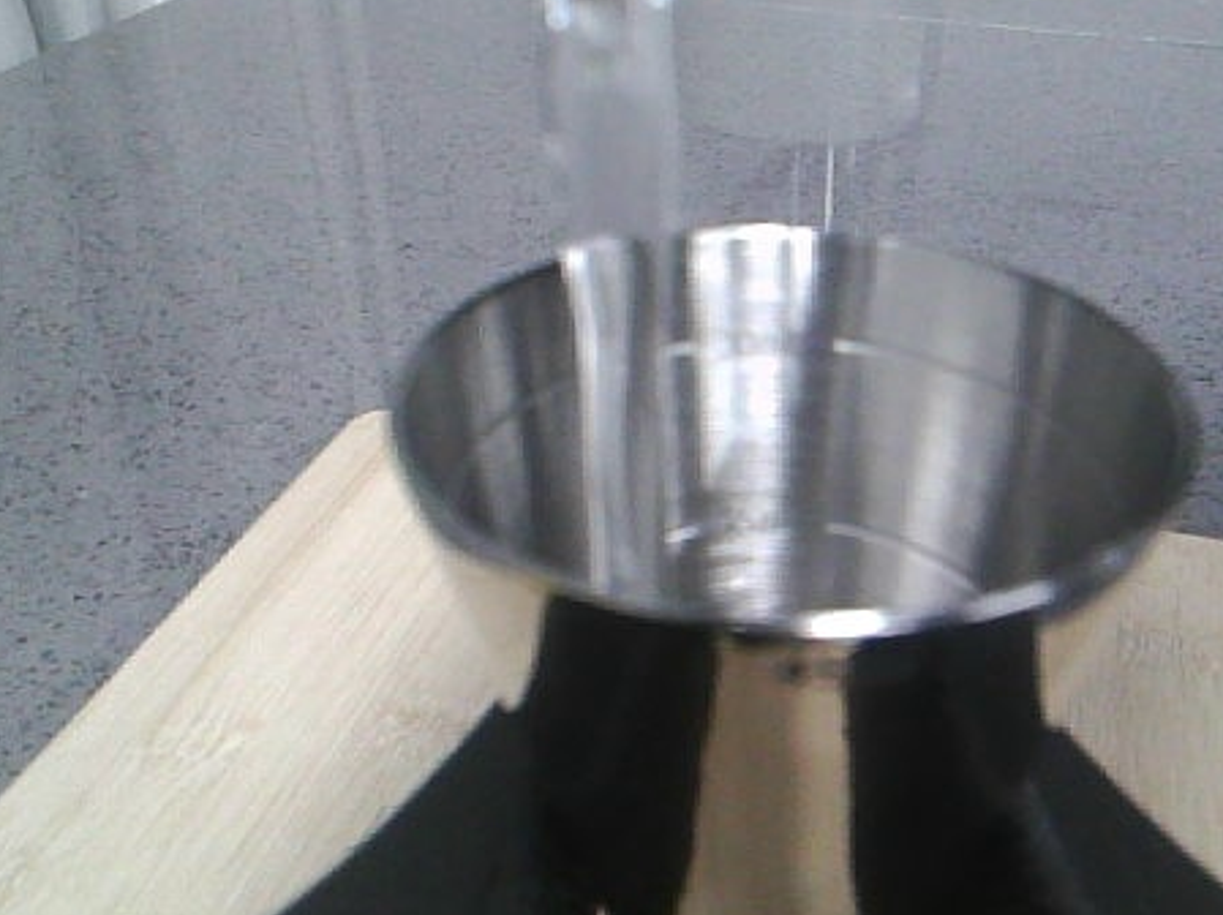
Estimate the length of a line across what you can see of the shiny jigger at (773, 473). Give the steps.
Actual size ≈ 5.0 cm
Endpoints: (576, 881), (886, 241)
Size in the image = √((886 − 576)² + (881 − 241)²) = 711 px
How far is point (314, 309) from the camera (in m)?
0.446
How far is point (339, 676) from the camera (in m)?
0.274
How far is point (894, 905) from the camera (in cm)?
8.3
